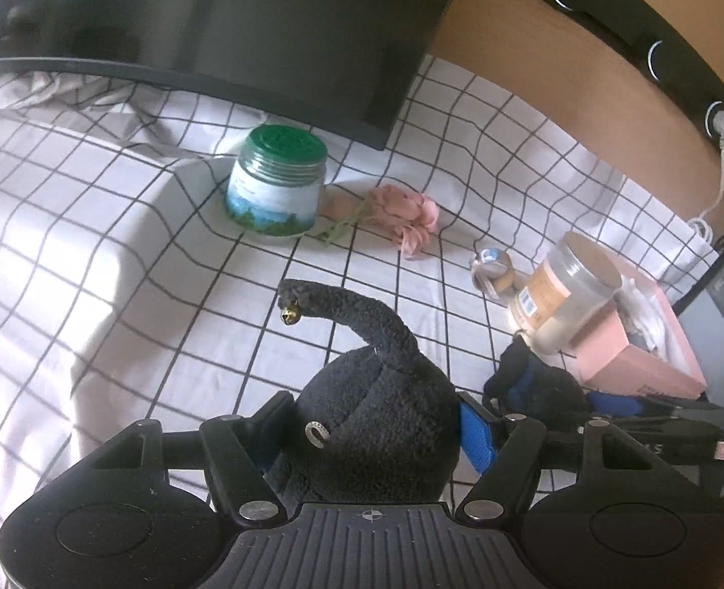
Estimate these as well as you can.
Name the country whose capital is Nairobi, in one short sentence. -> Nairobi is the capital of Kenya.
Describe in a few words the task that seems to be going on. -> Handling a dark plush object
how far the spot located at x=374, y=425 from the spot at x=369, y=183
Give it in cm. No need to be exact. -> 32
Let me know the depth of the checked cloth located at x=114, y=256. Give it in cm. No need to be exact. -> 21
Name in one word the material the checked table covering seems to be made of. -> Fabric
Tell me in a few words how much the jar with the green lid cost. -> Can't tell from the photo
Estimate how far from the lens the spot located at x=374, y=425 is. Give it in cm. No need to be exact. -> 11
